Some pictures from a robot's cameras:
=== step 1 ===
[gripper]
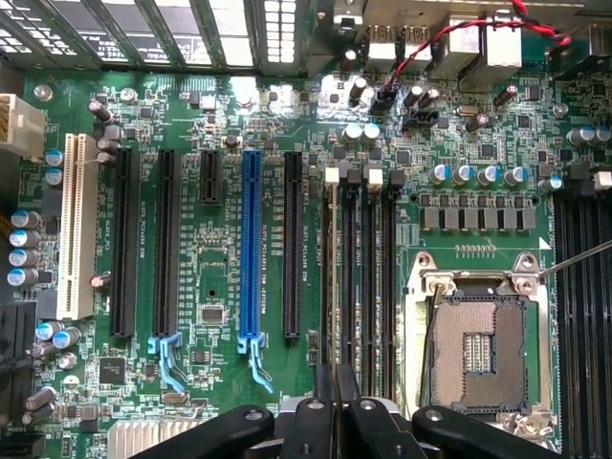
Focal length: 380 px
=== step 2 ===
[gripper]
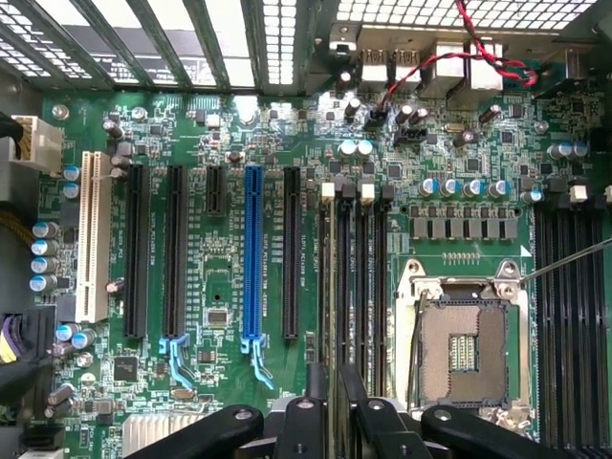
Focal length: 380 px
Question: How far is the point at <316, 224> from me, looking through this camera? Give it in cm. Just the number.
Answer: 21.0

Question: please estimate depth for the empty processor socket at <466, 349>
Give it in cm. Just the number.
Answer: 21.0

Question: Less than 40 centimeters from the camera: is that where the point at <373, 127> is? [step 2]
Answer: yes

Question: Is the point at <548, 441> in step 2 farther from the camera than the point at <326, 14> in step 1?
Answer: yes

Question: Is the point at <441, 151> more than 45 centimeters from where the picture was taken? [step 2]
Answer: no

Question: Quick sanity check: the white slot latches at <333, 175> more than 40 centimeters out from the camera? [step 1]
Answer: no

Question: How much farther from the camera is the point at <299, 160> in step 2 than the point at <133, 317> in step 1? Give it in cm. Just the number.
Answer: 2.9

